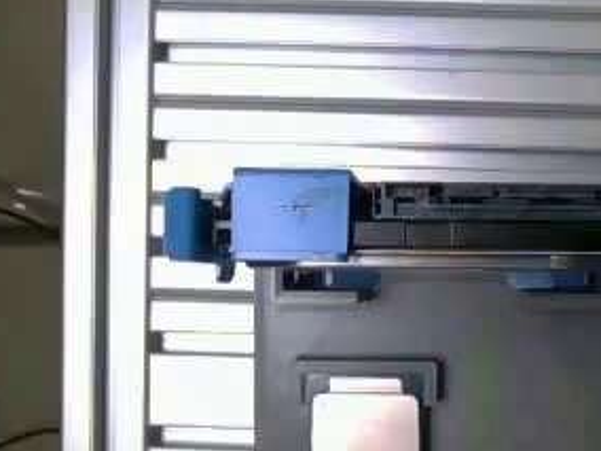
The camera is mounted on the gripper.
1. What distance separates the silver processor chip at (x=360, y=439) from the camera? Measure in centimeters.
32.2 cm
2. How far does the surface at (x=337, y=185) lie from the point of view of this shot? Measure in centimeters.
18.7 cm
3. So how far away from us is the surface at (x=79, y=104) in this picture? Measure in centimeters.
37.0 cm
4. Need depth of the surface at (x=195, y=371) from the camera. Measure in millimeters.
359 mm
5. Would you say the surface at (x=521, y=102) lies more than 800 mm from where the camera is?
no
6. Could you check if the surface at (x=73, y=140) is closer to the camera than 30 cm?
no
